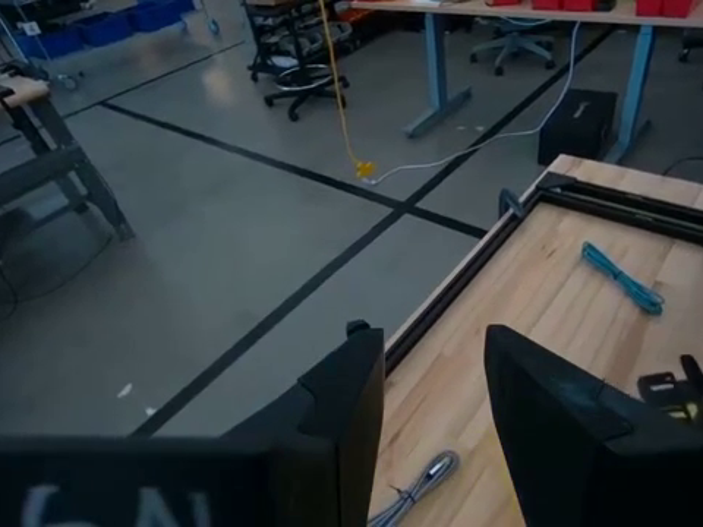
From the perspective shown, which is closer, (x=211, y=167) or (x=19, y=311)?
(x=19, y=311)

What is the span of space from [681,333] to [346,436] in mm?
738

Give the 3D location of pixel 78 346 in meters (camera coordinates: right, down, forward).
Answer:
(-1.226, 0.375, 2.255)

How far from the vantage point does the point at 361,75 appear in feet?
14.07

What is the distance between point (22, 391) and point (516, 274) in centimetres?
217.5

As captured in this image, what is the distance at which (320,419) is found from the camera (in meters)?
0.06

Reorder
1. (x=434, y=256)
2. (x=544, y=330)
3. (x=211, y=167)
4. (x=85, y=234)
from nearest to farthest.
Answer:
(x=544, y=330) < (x=434, y=256) < (x=85, y=234) < (x=211, y=167)

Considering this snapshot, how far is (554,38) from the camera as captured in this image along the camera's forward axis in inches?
162.20

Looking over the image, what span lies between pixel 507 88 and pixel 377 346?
12.957 ft

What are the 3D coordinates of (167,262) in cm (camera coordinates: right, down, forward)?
(-97.1, -0.3, 262.9)

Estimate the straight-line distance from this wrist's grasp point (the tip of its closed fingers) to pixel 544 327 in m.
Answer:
0.64

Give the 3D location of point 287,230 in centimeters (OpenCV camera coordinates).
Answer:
(-34.3, -18.0, 265.3)

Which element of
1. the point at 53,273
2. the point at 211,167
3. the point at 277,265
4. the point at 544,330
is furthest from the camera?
the point at 211,167

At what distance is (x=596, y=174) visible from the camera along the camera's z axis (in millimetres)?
939

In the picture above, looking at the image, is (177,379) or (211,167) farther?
(211,167)

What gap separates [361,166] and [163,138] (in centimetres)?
185.8

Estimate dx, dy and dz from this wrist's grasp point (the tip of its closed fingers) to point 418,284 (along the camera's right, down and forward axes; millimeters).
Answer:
(282, 76, 2017)

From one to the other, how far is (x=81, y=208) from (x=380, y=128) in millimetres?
2008

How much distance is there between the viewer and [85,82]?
5417 mm

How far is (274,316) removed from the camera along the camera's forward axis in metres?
2.15

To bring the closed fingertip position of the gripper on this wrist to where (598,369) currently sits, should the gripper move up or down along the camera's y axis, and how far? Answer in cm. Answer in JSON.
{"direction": "down", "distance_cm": 12.5}

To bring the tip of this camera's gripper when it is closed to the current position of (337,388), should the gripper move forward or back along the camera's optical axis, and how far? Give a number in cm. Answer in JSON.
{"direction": "back", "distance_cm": 3.5}

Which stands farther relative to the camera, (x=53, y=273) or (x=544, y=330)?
(x=53, y=273)

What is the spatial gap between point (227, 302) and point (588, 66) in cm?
335.3

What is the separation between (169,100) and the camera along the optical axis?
181.36 inches

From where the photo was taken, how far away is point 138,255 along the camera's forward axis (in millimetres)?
2731

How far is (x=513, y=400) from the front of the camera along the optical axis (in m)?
0.09
